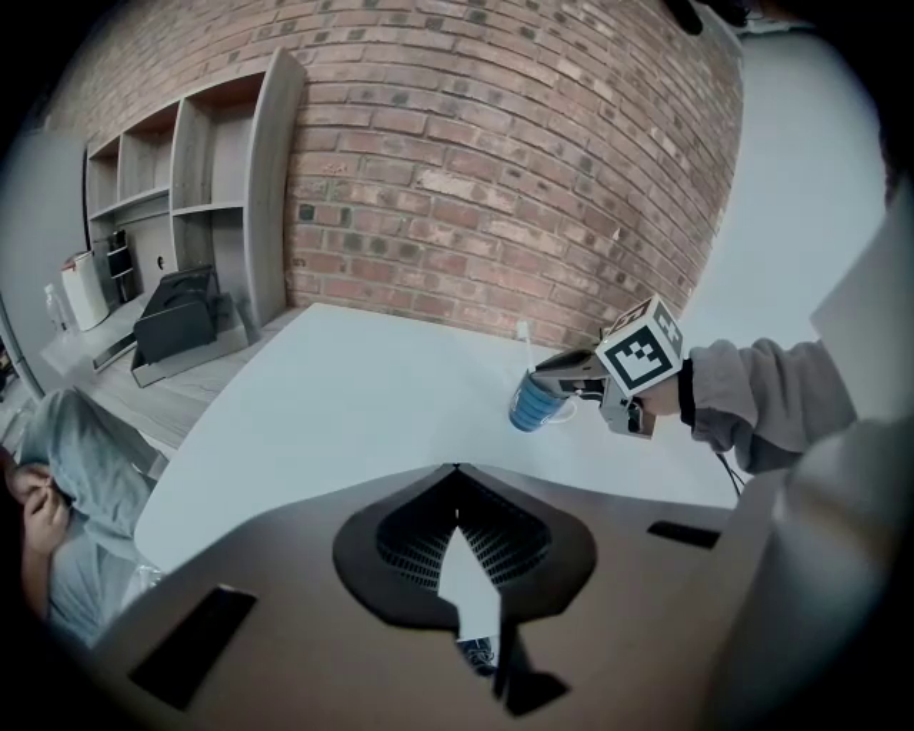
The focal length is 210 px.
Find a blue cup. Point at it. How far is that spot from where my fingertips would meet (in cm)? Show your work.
Where the fingertips would meet: pixel (470, 462), depth ≈ 11.0 cm
Blue cup: pixel (534, 407), depth ≈ 29.8 cm
Forward = object depth - fingertip depth = 29.8 - 11.0 = 18.8 cm
Right of the fingertips ≈ 10.6 cm
Down from the fingertips ≈ 1.0 cm
Distance = sqrt(forward^2 + right^2 + down^2) = sqrt(18.8^2 + 10.6^2 + 1.0^2) = 21.6 cm
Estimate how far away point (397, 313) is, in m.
0.557
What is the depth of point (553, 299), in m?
0.570
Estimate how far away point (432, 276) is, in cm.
50.9
